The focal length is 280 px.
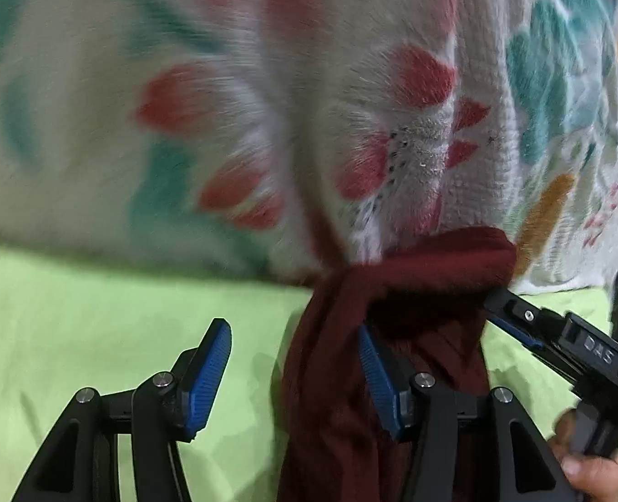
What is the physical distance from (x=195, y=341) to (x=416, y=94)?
6.26 inches

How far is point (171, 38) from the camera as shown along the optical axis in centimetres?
6.1

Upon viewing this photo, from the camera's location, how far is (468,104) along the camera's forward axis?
0.102 meters

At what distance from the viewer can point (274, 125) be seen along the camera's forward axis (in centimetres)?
9.5

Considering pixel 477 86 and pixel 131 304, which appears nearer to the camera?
pixel 477 86

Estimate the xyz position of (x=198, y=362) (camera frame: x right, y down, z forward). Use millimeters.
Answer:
(-35, 36, 80)

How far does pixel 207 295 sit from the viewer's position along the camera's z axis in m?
0.153

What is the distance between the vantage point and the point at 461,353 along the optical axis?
7.11 inches

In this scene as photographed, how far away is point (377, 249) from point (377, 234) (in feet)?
0.047

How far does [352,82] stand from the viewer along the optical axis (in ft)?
0.282

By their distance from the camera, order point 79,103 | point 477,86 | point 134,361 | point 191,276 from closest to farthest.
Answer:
point 79,103
point 477,86
point 134,361
point 191,276

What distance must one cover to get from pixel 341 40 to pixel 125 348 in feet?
0.556

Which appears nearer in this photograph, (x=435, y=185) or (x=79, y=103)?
(x=79, y=103)

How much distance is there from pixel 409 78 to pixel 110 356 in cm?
19.0

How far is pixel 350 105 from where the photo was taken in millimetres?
94

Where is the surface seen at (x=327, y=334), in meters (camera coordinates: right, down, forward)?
(0.009, 0.038, 0.125)

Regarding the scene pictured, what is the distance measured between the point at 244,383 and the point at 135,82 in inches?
5.93

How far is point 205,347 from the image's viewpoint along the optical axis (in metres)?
0.089

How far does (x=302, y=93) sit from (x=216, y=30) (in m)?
0.037

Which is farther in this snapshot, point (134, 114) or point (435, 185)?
point (435, 185)

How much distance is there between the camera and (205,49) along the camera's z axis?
0.067 metres

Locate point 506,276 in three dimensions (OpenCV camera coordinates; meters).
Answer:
(0.129, 0.016, 0.150)

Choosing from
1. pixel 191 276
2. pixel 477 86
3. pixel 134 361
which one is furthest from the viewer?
pixel 191 276
